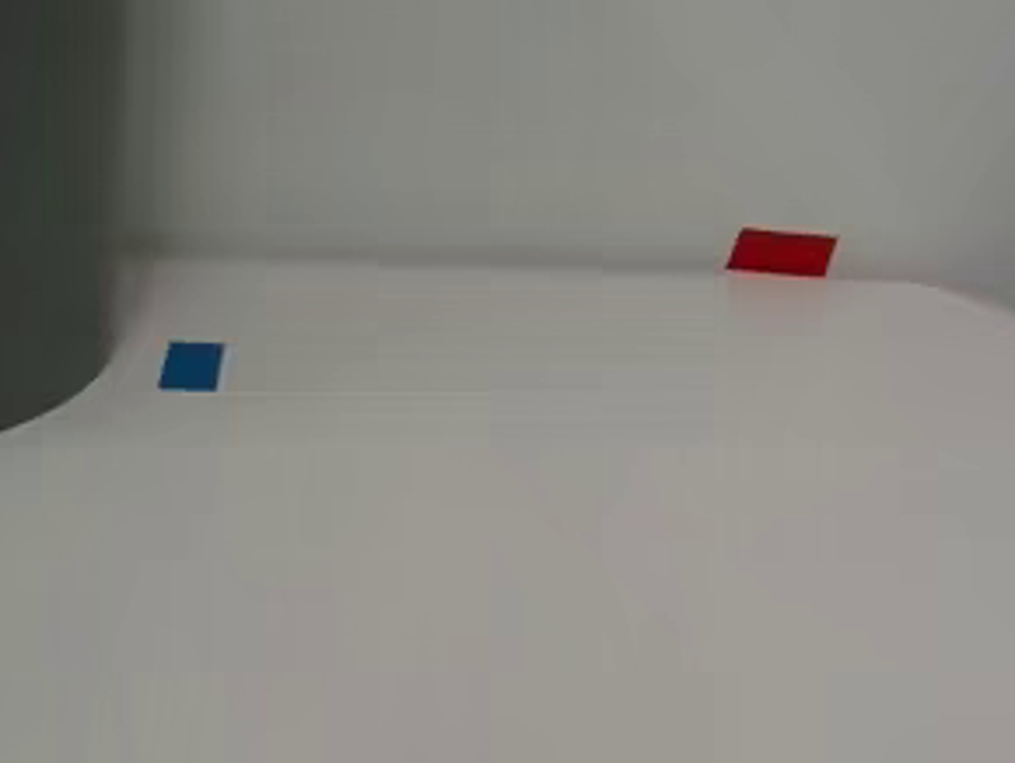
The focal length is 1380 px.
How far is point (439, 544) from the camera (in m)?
0.376
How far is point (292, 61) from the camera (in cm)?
52.2
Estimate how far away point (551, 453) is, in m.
0.427
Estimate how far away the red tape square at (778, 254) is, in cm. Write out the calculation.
True span ≈ 4.6 cm
Edges: (734, 251), (835, 258)
Span in pixels = √((835 - 734)² + (258 - 251)²) = 101 px
Distance = focal length · true span / span in pixels = 1380 · 4.6 / 101 = 62.9 cm
